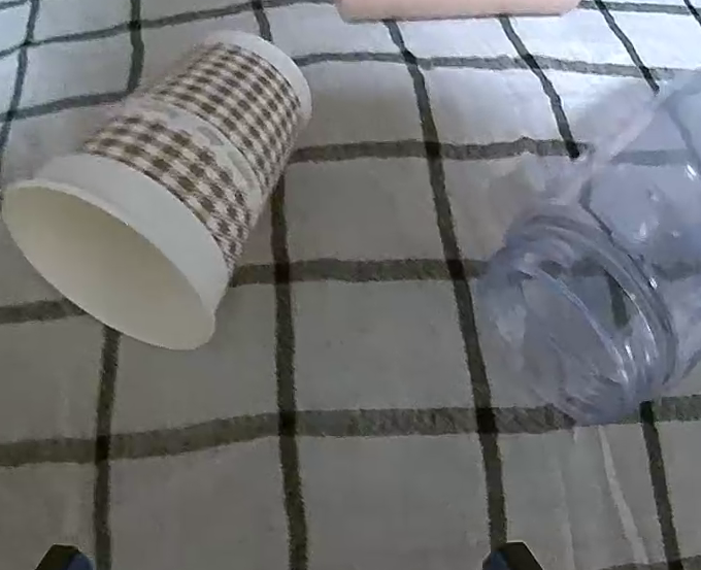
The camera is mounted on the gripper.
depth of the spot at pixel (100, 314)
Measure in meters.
The spot at pixel (100, 314) sits about 0.200 meters away.
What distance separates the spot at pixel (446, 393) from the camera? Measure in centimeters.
19.0 centimeters.
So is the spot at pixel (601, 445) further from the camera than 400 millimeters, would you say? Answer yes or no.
No
